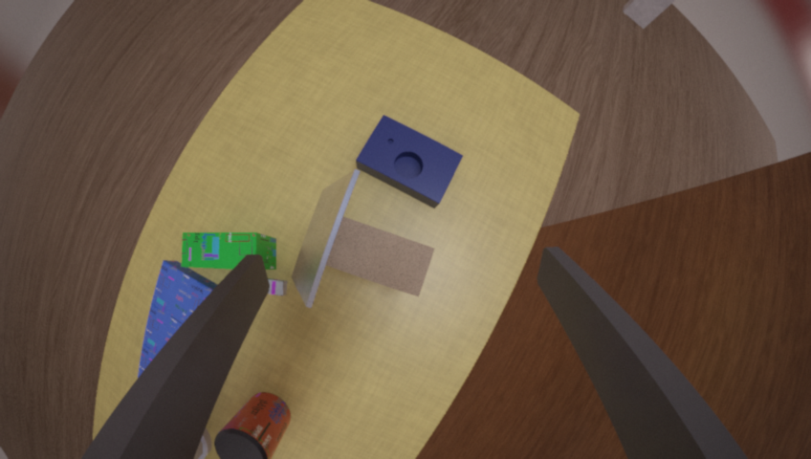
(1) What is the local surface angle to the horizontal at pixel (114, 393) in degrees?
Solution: 0°.
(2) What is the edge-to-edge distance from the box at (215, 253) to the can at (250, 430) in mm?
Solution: 175 mm.
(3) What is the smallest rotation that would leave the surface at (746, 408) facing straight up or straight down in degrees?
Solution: 90°.
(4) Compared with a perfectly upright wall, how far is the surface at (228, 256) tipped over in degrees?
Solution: 90°.
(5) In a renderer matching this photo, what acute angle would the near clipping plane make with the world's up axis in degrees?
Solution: 81°.
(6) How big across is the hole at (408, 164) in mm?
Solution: 37 mm.
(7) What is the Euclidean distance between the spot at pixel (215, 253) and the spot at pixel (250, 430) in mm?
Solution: 203 mm.
